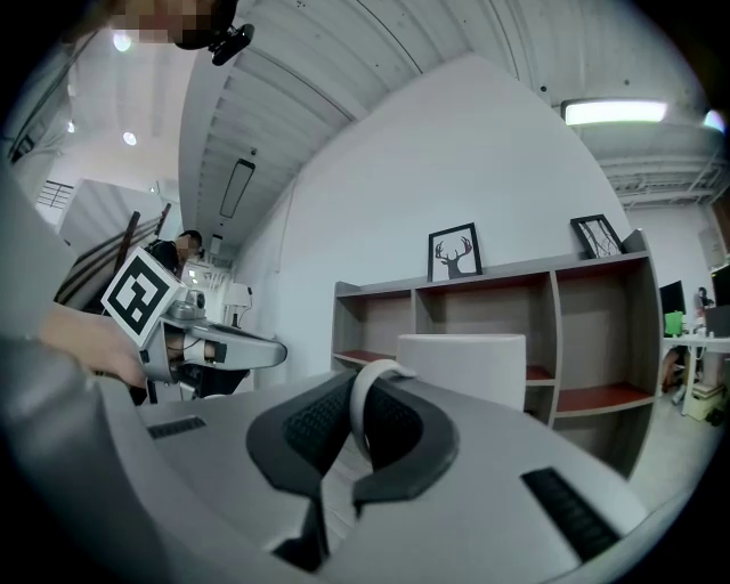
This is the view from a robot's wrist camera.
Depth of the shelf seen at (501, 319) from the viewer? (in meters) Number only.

0.376

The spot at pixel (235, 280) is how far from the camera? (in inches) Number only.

128.3

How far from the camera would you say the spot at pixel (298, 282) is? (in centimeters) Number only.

112.7

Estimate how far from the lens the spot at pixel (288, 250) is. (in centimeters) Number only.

137.5

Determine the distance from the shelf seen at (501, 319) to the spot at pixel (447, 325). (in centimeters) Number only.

15.0

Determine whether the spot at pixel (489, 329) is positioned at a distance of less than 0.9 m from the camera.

Yes.

